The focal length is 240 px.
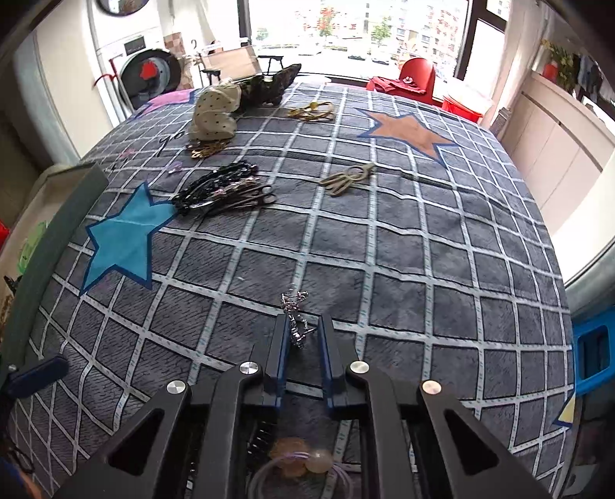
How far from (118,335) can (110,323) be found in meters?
0.013

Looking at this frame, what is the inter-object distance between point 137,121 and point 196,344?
0.472m

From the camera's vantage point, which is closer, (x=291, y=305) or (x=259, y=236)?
(x=291, y=305)

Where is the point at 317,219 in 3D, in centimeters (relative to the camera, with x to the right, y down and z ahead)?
(0.7, -2.2, 17.1)

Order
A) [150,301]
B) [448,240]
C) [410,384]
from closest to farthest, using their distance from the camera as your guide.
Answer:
[410,384]
[150,301]
[448,240]

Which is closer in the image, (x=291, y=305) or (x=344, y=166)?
(x=291, y=305)

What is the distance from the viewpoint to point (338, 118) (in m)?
0.275

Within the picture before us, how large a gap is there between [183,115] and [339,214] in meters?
0.330

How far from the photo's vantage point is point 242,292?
0.454ft

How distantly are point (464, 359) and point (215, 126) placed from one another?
1.019 feet

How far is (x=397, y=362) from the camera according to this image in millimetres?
115

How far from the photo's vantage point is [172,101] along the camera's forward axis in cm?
37.4

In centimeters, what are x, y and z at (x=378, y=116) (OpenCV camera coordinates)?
(10.0, -18.8, 28.8)

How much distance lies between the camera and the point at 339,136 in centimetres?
24.3

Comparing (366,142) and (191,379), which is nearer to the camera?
(191,379)

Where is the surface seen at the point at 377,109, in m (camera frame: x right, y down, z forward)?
(0.106, -0.215, 0.308)

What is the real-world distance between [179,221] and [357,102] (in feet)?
1.027

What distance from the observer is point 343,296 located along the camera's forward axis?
0.453 feet

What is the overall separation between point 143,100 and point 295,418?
1973 millimetres

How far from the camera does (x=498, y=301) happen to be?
13.4 centimetres

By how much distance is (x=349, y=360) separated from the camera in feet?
0.275

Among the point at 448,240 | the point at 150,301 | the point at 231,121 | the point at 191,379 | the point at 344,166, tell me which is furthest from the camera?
the point at 231,121

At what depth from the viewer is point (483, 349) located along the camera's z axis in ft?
0.378
